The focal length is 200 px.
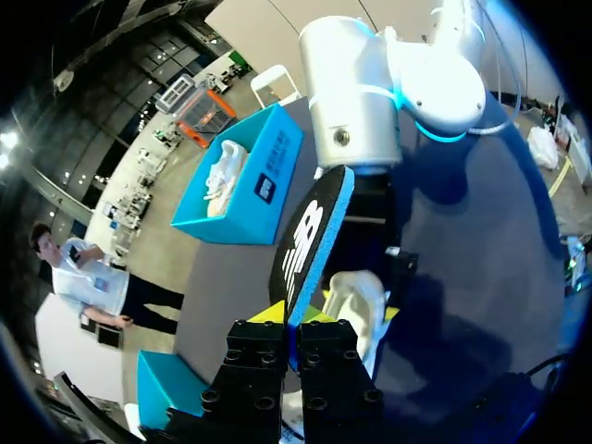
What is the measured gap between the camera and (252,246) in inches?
18.55

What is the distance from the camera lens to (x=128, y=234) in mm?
4761

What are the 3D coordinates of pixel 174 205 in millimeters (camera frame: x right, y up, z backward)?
(-2483, 438, -3521)

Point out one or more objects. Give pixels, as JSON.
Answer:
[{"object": "white shoe", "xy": [357, 302]}, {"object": "insole", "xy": [311, 240]}]

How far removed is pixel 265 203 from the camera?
0.419 meters

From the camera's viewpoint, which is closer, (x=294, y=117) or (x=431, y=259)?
(x=431, y=259)

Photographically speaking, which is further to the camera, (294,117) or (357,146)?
(294,117)

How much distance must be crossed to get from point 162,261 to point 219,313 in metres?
3.189

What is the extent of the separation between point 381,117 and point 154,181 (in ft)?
25.460

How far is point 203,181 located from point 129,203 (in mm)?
6691

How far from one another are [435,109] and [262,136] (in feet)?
1.210

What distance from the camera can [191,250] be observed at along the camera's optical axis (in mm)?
2354

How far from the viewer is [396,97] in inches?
5.94

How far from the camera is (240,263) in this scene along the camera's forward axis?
1.541ft

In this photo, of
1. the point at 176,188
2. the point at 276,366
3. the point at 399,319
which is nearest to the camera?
the point at 276,366

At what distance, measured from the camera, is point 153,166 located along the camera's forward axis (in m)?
5.605

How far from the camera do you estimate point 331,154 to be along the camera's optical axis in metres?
0.174

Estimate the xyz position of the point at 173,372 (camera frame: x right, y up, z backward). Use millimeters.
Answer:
(-318, -385, -334)
